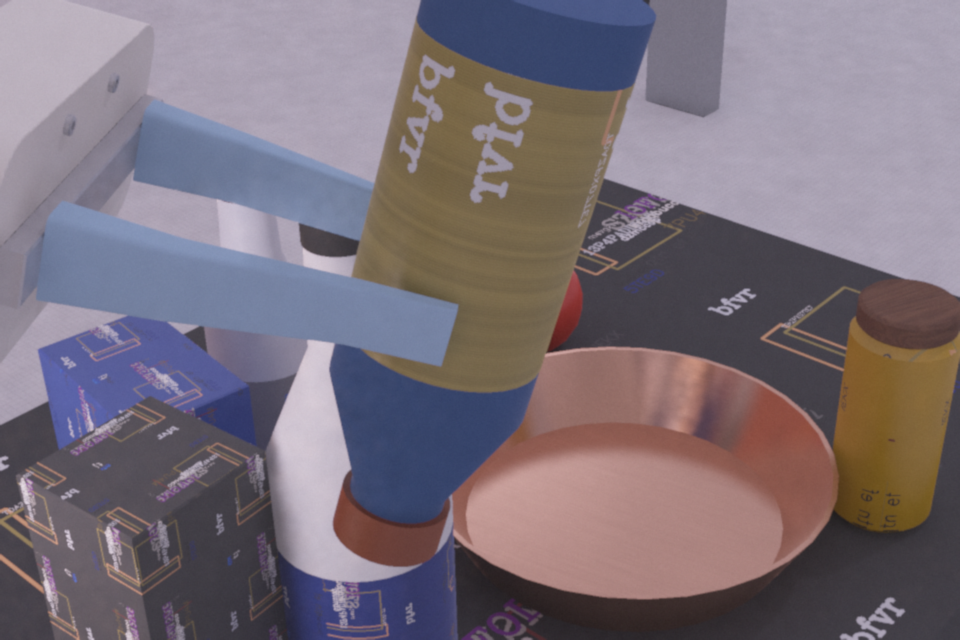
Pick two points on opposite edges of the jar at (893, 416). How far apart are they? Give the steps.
True size ≈ 14.7 cm
Edge pixels: (877, 531), (913, 280)
Size in pixels = √((913 − 877)² + (531 − 280)²) = 254 px
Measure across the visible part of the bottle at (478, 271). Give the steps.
True size ≈ 5.1 cm
Edge pixels: (361, 234), (563, 299)
Size in pixels = √((563 − 361)² + (299 − 234)²) = 212 px
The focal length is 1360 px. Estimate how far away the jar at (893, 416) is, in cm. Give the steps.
Distance = focal length × true size / size in pixels = 1360 × 14.7 / 254 = 78.7 cm
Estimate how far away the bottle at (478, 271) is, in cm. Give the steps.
Distance = focal length × true size / size in pixels = 1360 × 5.1 / 212 = 32.7 cm
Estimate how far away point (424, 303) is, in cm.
30.9
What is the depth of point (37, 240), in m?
0.29
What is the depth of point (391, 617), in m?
0.56
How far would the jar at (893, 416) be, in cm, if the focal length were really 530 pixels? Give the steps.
Distance = focal length × true size / size in pixels = 530 × 14.7 / 254 = 30.7 cm
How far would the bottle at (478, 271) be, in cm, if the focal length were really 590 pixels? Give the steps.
Distance = focal length × true size / size in pixels = 590 × 5.1 / 212 = 14.2 cm
